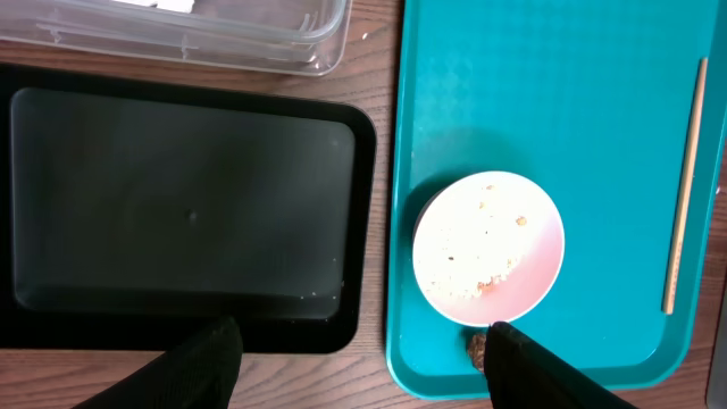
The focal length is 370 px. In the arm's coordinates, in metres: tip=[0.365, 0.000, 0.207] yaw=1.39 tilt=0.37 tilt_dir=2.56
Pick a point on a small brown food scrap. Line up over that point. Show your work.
Small brown food scrap: pixel (475, 345)
Spot straight below the gripper: (325, 216)
Gap right in the picture: about 0.129 m
Gap up in the picture: about -0.115 m
Picture right, in the arm's axes = (cos(yaw), sin(yaw)) = (cos(1.39), sin(1.39)) = (0.180, 0.984)
Picture up, in the arm's axes = (-sin(yaw), cos(yaw)) = (-0.984, 0.180)
Move = gap right * picture right + gap up * picture up = 0.129 * (0.180, 0.984) + (-0.115) * (-0.984, 0.180) = (0.136, 0.106) m
New position = tip + move = (0.365, 0.000) + (0.136, 0.106) = (0.501, 0.106) m
Distance to move = sqrt(0.136^2 + 0.106^2) = 0.172 m
Lined up before the move (within 0.02 m)? 0.172 >= 0.02, so no
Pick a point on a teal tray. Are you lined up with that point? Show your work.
Teal tray: pixel (546, 83)
Spot straight below the gripper: (325, 216)
Gap right in the picture: about 0.188 m
Gap up in the picture: about 0.113 m
Picture right, in the arm's axes = (cos(yaw), sin(yaw)) = (cos(1.39), sin(1.39)) = (0.180, 0.984)
Picture up, in the arm's axes = (-sin(yaw), cos(yaw)) = (-0.984, 0.180)
Move = gap right * picture right + gap up * picture up = 0.188 * (0.180, 0.984) + 0.113 * (-0.984, 0.180) = (-0.077, 0.205) m
New position = tip + move = (0.365, 0.000) + (-0.077, 0.205) = (0.288, 0.205) m
Distance to move = sqrt((-0.077)^2 + 0.205^2) = 0.219 m
Lined up (within 0.02 m)? 0.219 >= 0.02, so no
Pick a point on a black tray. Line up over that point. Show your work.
Black tray: pixel (187, 200)
Spot straight below the gripper: (325, 216)
Gap right in the picture: about -0.106 m
Gap up in the picture: about 0.014 m
Picture right, in the arm's axes = (cos(yaw), sin(yaw)) = (cos(1.39), sin(1.39)) = (0.180, 0.984)
Picture up, in the arm's axes = (-sin(yaw), cos(yaw)) = (-0.984, 0.180)
Move = gap right * picture right + gap up * picture up = -0.106 * (0.180, 0.984) + 0.014 * (-0.984, 0.180) = (-0.033, -0.102) m
New position = tip + move = (0.365, 0.000) + (-0.033, -0.102) = (0.332, -0.102) m
Distance to move = sqrt((-0.033)^2 + (-0.102)^2) = 0.107 m
Lined up before the move (within 0.02 m)? 0.107 >= 0.02, so no
